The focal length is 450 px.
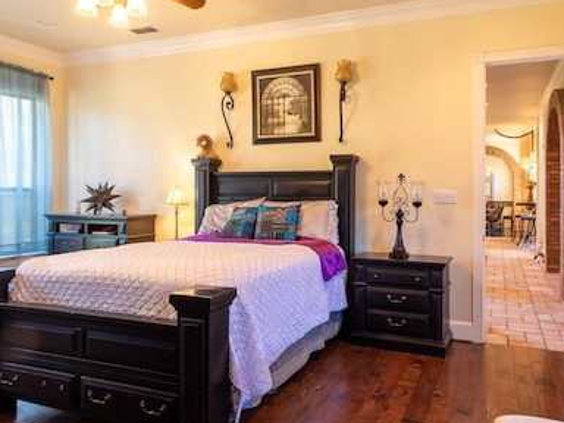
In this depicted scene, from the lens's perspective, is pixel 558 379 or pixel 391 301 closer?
pixel 558 379

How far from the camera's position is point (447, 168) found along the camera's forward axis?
146 inches

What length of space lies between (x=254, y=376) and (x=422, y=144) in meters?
2.53

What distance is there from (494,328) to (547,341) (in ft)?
1.64

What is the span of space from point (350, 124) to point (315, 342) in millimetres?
1998

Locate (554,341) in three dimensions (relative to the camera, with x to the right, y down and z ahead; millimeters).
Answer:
(2325, 1108, 3605)

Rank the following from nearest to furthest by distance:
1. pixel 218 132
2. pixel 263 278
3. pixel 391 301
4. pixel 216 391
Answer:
pixel 216 391 < pixel 263 278 < pixel 391 301 < pixel 218 132

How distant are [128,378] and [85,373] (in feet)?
0.89

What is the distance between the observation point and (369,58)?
401 cm

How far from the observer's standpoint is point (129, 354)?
86.4 inches

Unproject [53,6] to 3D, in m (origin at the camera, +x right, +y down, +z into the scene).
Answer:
(-2.00, -1.82, 4.17)

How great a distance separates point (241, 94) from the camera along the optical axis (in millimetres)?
4643

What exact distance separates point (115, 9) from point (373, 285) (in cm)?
264

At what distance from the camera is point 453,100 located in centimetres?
368

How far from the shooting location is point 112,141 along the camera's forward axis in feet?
17.7

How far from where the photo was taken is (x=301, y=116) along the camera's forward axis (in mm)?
4317

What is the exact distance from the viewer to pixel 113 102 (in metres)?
5.39

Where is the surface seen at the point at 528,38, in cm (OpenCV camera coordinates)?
(200, -140, 342)

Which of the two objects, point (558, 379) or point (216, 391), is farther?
point (558, 379)

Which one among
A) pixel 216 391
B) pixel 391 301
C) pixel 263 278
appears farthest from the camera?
pixel 391 301

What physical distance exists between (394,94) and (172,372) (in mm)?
2950

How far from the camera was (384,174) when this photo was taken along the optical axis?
3989 millimetres

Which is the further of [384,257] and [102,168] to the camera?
[102,168]
